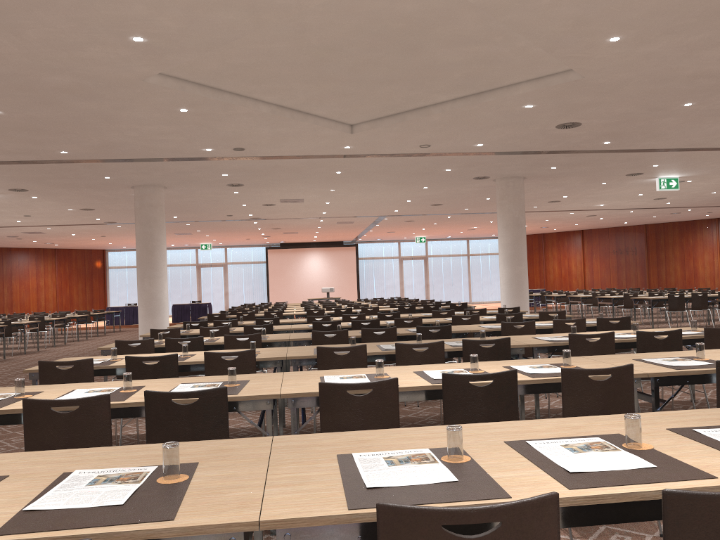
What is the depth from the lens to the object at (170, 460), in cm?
206.4
